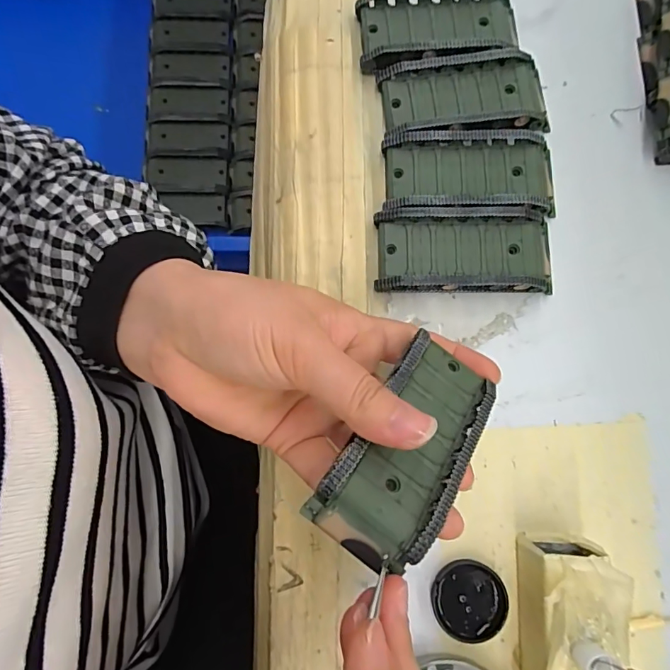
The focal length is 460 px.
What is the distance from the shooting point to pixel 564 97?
0.919 feet

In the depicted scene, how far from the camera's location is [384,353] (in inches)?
8.04

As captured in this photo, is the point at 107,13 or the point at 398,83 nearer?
the point at 398,83

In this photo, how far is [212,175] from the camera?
20.19 inches

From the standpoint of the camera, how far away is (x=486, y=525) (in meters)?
0.235

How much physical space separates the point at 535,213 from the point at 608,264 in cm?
5.5

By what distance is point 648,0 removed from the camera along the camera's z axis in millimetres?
285

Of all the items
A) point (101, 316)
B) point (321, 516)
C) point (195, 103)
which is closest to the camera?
point (321, 516)

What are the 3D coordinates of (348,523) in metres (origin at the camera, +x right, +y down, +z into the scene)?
(0.005, 0.068, 0.164)

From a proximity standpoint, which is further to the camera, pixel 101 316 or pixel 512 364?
pixel 512 364

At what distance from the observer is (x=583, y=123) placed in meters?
0.276

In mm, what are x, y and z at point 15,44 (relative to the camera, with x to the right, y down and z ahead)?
(-412, -376, 592)

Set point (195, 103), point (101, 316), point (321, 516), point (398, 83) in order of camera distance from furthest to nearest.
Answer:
point (195, 103), point (398, 83), point (101, 316), point (321, 516)

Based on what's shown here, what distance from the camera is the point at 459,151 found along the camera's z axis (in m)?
0.257

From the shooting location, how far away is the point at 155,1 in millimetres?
548

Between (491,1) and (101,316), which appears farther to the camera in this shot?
(491,1)

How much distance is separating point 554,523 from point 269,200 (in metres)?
0.233

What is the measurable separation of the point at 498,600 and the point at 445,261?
0.565ft

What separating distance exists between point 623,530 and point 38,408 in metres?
0.275

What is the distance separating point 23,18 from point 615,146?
0.691 metres

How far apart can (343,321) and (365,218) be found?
0.294 feet

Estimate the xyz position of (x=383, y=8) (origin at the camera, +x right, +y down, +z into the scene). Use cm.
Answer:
(2.9, -19.6, 27.5)

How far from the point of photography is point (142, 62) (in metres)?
0.641
